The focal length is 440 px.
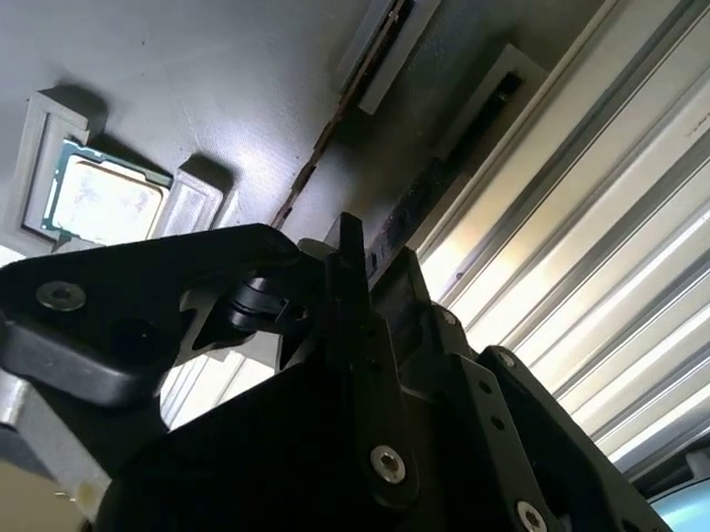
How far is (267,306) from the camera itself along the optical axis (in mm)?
107

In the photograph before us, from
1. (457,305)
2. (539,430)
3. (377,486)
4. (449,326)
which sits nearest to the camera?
(377,486)

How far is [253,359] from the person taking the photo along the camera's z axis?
0.200 meters

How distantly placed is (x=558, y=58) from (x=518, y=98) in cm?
3.2

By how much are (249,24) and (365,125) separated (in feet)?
0.154

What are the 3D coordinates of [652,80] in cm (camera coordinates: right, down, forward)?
(10.1, -6.3, 14.6)

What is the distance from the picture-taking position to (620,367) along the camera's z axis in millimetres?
207

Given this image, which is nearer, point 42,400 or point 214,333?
point 42,400

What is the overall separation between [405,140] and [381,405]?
0.103 meters

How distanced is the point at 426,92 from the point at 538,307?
0.107 m

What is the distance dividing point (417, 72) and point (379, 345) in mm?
94

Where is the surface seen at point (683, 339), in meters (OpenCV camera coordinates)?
(0.151, 0.034, 0.199)

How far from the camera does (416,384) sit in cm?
10.1

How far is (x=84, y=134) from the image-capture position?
0.470ft

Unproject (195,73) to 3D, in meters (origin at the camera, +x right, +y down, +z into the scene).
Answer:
(-0.051, -0.062, 0.141)

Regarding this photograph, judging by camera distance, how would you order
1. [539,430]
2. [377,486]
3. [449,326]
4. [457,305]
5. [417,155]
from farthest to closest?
[457,305], [417,155], [449,326], [539,430], [377,486]

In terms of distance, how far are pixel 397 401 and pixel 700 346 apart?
19.8 cm

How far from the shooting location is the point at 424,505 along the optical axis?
6.4 cm

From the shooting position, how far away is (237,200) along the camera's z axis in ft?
0.528

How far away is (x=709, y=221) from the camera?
0.171 m

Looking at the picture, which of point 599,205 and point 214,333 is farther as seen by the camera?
point 599,205

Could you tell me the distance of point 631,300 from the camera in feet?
0.620

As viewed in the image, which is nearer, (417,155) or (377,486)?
(377,486)
